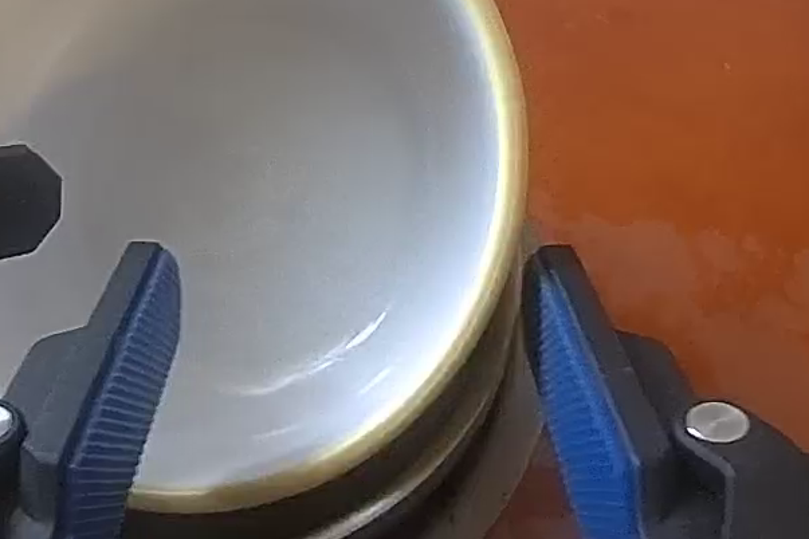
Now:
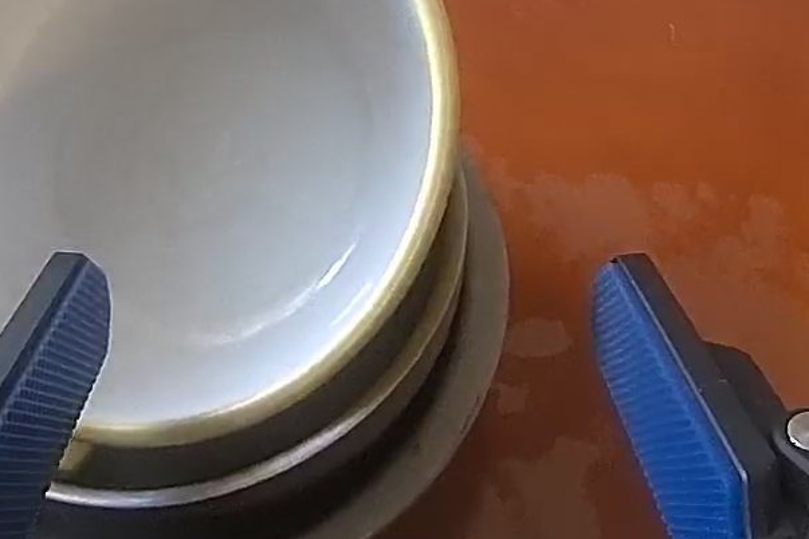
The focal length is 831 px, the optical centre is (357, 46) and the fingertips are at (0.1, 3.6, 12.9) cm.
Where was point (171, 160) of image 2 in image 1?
[206, 198]
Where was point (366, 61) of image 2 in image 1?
[424, 100]
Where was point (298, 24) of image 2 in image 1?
[352, 56]
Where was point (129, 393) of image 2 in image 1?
[169, 445]
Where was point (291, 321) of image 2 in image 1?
[333, 374]
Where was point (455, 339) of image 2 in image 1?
[501, 399]
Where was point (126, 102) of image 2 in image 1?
[161, 132]
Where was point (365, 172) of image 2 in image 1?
[419, 220]
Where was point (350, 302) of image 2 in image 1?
[400, 360]
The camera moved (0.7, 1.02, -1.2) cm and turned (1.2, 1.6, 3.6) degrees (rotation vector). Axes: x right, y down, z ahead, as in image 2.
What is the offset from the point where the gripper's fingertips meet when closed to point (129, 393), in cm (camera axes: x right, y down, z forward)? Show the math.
In image 1: (169, 445)
Lens distortion: too large to triangulate
Depth by eye ≈ 13.4 cm
Right of the camera ≈ -4.0 cm
Down from the camera ≈ 6.1 cm
Offset = (right, down, depth) - fingertips = (-4.0, 6.1, 13.4) - (0.1, 3.6, 12.9) = (-4.1, 2.5, 0.5) cm
Would the fingertips close on that exact spot? no
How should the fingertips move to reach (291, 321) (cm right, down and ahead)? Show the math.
In image 1: (333, 374)
Lens distortion: too large to triangulate
Depth by eye ≈ 14.8 cm
Right of the camera ≈ -1.2 cm
Down from the camera ≈ 5.1 cm
Offset = (right, down, depth) - fingertips = (-1.2, 5.1, 14.8) - (0.1, 3.6, 12.9) = (-1.3, 1.5, 1.9) cm
Would the fingertips close on that exact spot? no
